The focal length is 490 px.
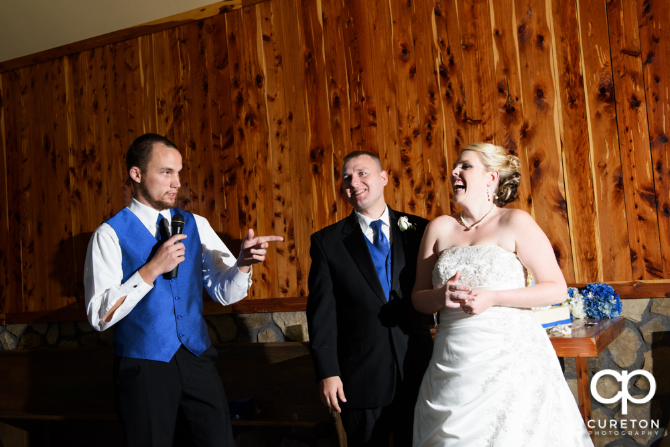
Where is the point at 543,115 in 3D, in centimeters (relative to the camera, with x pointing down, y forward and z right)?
(-66, 296, 127)

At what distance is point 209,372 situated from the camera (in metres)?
2.24

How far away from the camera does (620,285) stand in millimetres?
2758

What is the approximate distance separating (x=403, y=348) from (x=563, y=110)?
188 cm

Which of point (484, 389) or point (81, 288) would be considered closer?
point (484, 389)

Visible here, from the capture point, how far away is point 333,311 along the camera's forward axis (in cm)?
208

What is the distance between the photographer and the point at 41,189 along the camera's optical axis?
414 centimetres

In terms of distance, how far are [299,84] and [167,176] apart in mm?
1502

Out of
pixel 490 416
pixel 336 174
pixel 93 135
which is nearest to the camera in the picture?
pixel 490 416

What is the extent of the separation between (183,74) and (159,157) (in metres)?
1.73

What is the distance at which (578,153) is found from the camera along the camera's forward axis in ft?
9.48

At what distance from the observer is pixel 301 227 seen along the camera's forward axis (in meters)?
3.46

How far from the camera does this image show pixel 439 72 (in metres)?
3.17

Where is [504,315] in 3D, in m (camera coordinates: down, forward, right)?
(0.36, 1.88, 0.66)

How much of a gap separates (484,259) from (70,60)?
3922 mm

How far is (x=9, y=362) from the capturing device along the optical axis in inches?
153

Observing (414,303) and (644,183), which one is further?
(644,183)

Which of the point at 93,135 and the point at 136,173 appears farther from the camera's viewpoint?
the point at 93,135

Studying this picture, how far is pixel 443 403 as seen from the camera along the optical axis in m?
1.78

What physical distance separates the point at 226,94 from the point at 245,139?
1.28ft

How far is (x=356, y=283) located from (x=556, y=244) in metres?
1.51

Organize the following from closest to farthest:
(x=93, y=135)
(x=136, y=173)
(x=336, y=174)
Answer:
(x=136, y=173)
(x=336, y=174)
(x=93, y=135)

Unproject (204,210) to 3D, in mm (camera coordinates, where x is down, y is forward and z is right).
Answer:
(-103, 3717, -1004)
